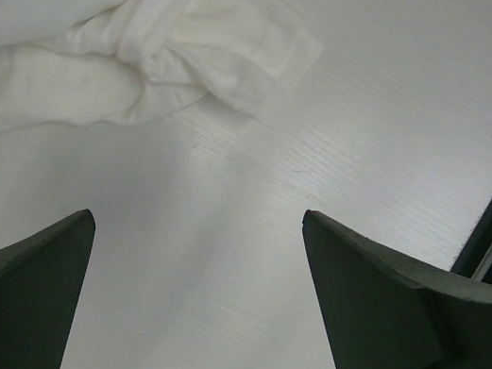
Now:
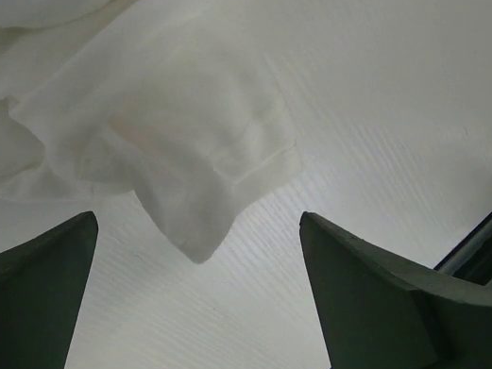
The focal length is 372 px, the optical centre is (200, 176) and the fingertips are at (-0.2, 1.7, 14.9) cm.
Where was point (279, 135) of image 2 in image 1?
[291, 28]
